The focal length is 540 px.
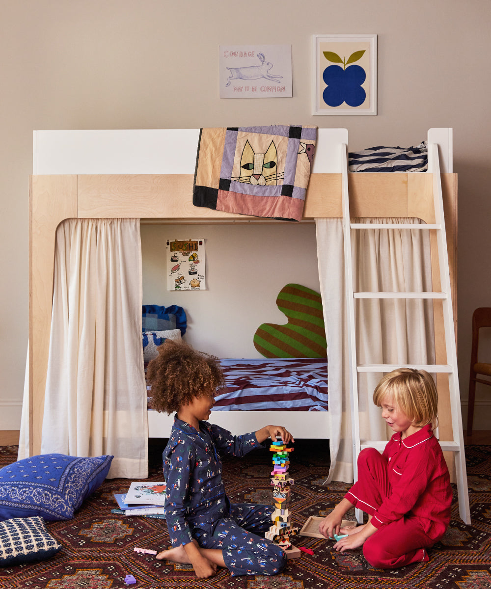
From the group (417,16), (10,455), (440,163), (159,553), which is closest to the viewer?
(159,553)

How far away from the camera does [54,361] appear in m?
2.66

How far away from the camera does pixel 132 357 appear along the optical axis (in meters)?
2.68

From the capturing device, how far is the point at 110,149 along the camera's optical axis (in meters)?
2.65

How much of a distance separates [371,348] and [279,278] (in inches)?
54.8

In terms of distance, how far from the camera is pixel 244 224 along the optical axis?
3.86 m

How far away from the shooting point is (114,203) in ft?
8.68

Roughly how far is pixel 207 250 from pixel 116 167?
1301mm

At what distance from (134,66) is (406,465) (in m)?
3.17

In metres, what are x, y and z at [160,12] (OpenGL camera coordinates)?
(-0.58, 1.94, -3.72)

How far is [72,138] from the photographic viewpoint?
2645 mm

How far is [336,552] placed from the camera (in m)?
1.91

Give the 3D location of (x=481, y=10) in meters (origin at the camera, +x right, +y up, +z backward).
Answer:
(1.61, 1.94, -3.69)

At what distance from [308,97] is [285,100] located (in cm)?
16

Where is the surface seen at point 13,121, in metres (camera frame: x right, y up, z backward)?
(-1.61, 1.20, -3.74)

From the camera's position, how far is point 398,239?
2.65 meters

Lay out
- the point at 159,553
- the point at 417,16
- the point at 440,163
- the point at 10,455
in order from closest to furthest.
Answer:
1. the point at 159,553
2. the point at 440,163
3. the point at 10,455
4. the point at 417,16

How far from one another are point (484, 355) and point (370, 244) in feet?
5.61

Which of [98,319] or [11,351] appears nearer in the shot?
[98,319]

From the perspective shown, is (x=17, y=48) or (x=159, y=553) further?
(x=17, y=48)

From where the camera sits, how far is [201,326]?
3.90 metres

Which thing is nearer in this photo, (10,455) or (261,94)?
(10,455)

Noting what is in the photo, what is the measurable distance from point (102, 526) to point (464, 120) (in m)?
3.36
